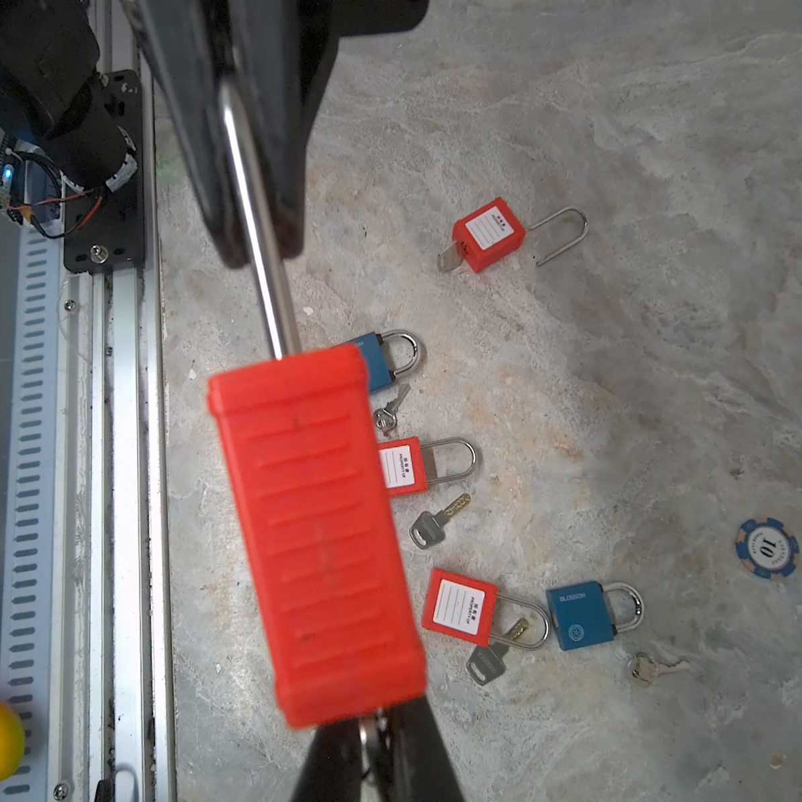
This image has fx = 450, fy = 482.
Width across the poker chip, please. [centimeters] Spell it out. Four centimetres
